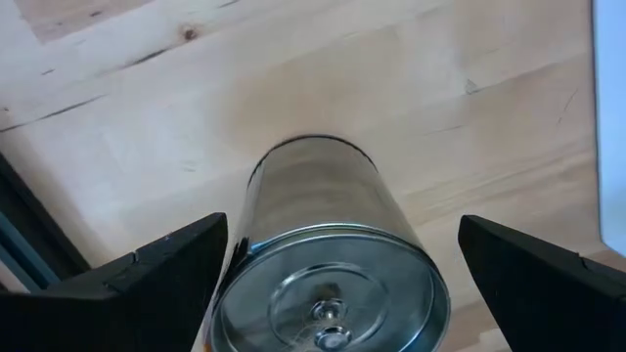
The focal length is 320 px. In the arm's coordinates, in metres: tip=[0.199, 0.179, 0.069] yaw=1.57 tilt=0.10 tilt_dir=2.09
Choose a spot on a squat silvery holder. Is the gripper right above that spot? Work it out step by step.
Squat silvery holder: pixel (323, 264)
Going straight down, the gripper lands at: (344, 233)
Error right in the image ≈ -0.010 m
Error up in the image ≈ 0.001 m
Image right, in the arm's axes = (cos(yaw), sin(yaw)) = (cos(1.57), sin(1.57)) = (0.001, 1.000)
Image up, in the arm's axes = (-sin(yaw), cos(yaw)) = (-1.000, 0.001)
Move = error right × image right + error up × image up = -0.010 × (0.001, 1.000) + 0.001 × (-1.000, 0.001) = (-0.001, -0.010) m
New position = tip + move = (0.199, 0.179) + (-0.001, -0.010) = (0.198, 0.169) m
Distance to move = √((-0.001)² + (-0.010)²) = 0.010 m
Lined up (within 0.02 m)? 0.010 < 0.02, so yes
